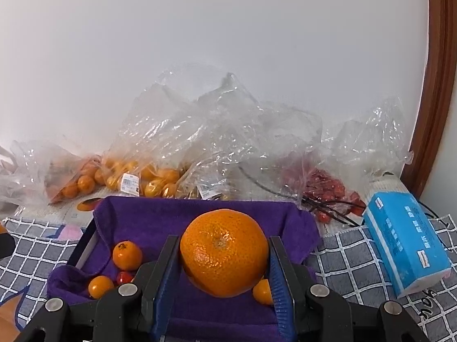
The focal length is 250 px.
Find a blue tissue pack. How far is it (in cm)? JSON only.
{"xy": [407, 247], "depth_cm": 25.3}
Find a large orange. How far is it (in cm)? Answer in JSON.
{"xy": [224, 253], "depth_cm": 9.8}
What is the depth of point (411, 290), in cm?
24.2
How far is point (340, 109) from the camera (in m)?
0.46
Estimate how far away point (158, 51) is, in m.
0.42
